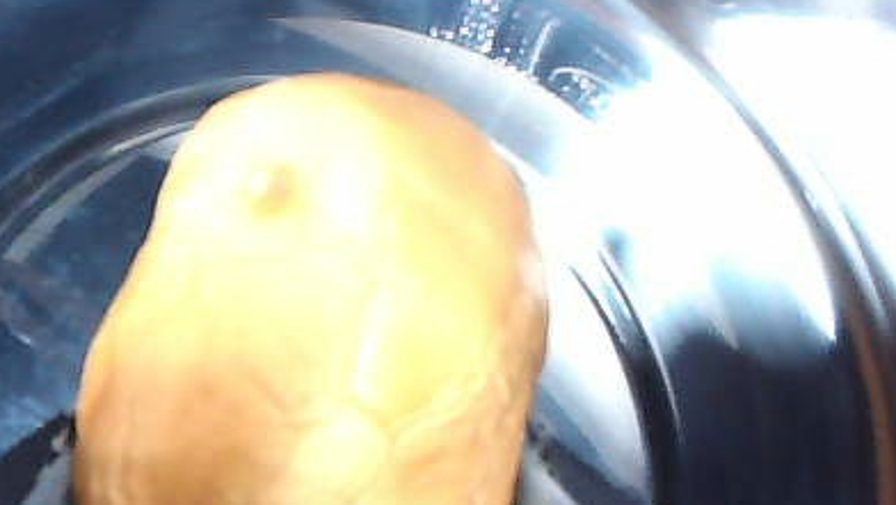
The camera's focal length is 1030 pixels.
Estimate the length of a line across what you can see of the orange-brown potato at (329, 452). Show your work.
True size ≈ 4.8 cm
Edge pixels: (79, 403), (514, 489)
Size in pixels = √((514 − 79)² + (489 − 403)²) = 443 px
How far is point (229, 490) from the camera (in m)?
0.100
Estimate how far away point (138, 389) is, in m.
0.104
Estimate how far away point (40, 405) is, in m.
0.180
